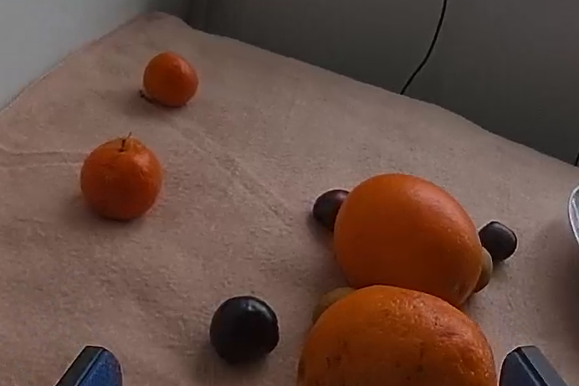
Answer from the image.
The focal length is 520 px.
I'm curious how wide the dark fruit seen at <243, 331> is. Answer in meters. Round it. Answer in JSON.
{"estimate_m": 0.03}
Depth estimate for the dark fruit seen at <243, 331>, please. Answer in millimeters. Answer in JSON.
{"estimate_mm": 191}
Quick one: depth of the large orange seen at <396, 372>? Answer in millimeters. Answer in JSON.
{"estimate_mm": 145}
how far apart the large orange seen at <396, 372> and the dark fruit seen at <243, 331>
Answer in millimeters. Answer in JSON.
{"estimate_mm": 69}
